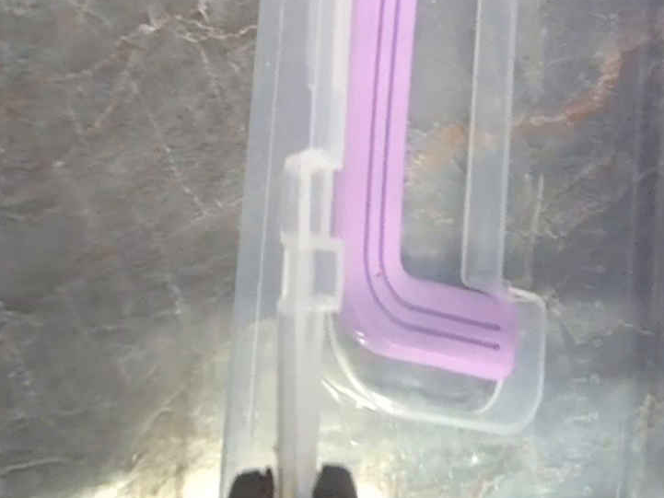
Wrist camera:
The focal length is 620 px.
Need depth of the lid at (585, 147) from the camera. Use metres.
0.188 m.
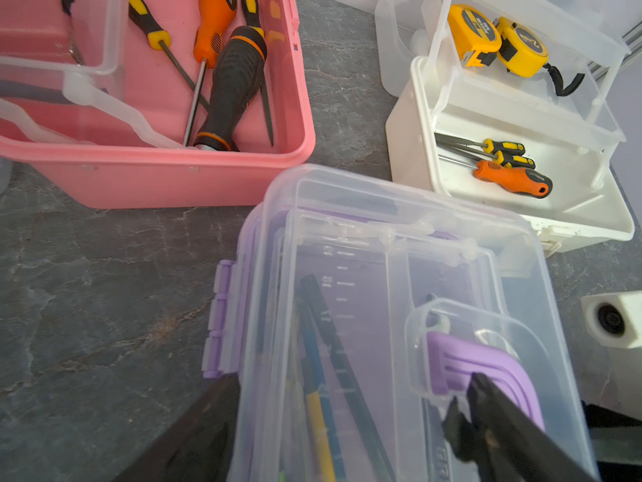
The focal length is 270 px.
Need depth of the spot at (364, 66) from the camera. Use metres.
0.323 m.
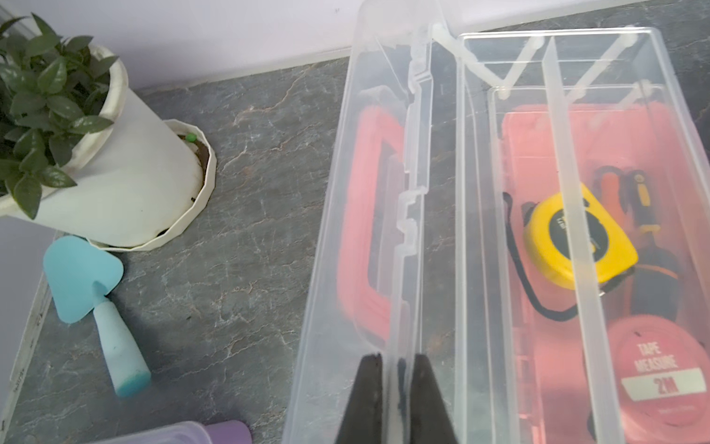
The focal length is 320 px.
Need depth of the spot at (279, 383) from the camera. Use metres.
0.311 m.
